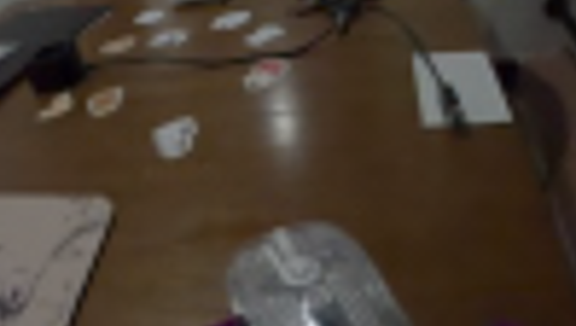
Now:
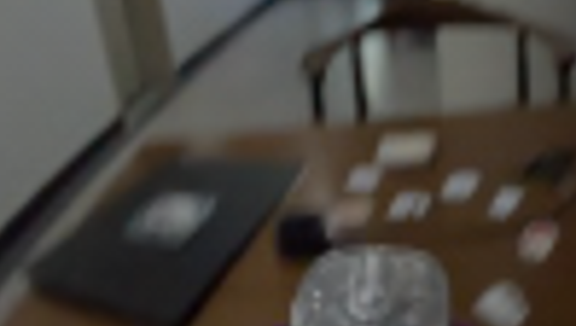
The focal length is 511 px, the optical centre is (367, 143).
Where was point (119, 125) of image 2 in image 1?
hidden
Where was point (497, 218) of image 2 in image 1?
[242, 49]
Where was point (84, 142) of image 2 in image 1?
hidden
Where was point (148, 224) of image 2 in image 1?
out of view
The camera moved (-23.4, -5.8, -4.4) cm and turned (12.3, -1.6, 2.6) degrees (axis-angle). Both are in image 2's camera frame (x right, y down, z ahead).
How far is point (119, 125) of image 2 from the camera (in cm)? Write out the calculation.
In image 1: hidden, so can't triangulate
Estimated depth ≈ 297.7 cm
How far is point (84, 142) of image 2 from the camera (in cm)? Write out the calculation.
In image 1: hidden, so can't triangulate
Estimated depth ≈ 257.8 cm
